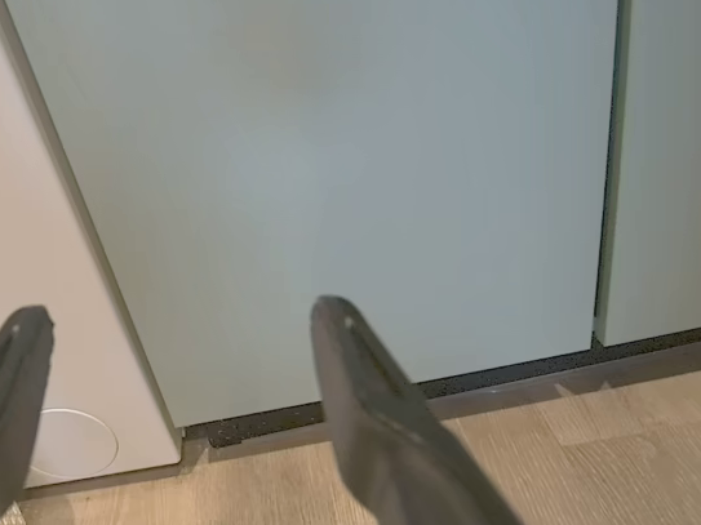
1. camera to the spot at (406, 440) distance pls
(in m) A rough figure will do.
Maybe 0.08 metres.
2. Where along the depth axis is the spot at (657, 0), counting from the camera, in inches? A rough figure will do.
The camera is 20 inches from the spot at (657, 0).
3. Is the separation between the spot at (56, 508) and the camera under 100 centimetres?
yes
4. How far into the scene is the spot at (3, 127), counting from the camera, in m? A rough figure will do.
It's 0.42 metres away.
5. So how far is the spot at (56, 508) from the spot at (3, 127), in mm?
Close to 453 millimetres.
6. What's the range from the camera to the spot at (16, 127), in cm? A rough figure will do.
The depth is 43 centimetres.
